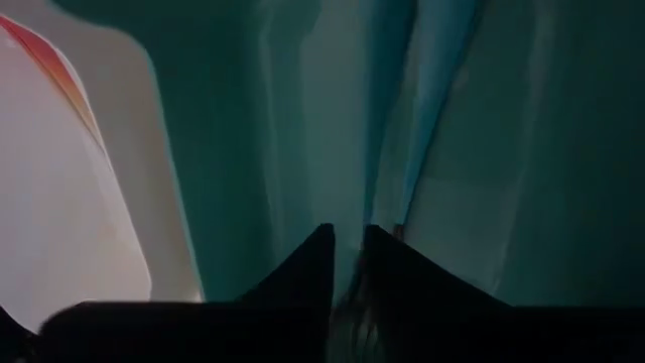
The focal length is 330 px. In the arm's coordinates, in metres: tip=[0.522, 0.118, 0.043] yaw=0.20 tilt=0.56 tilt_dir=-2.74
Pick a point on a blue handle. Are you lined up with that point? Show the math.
Blue handle: pixel (433, 86)
Spot straight below the gripper: (394, 196)
Gap right in the picture ≈ 0.010 m
Gap up in the picture ≈ 0.046 m
Picture right, in the arm's axes = (cos(yaw), sin(yaw)) = (cos(0.20), sin(0.20)) = (0.980, 0.199)
Picture up, in the arm's axes = (-sin(yaw), cos(yaw)) = (-0.199, 0.980)
Move = gap right * picture right + gap up * picture up = 0.010 * (0.980, 0.199) + 0.046 * (-0.199, 0.980) = (0.001, 0.047) m
New position = tip + move = (0.522, 0.118) + (0.001, 0.047) = (0.523, 0.165) m
Distance to move = sqrt(0.001^2 + 0.047^2) = 0.047 m
Lined up (within 0.02 m)? 0.047 >= 0.02, so no
